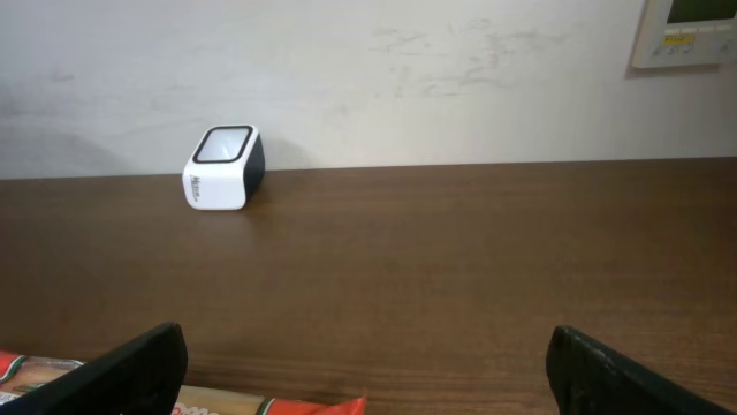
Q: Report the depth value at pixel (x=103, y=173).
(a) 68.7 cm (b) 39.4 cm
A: a
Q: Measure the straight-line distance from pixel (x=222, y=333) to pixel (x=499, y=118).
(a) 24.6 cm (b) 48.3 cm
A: b
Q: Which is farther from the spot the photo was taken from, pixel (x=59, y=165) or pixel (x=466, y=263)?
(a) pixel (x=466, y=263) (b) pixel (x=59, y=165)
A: b
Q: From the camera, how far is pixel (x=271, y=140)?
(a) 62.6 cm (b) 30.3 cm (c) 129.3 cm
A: a
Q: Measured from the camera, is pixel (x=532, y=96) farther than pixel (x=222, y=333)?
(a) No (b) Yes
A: b
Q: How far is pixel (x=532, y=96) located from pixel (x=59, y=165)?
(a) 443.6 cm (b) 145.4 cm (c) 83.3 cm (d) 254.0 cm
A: c
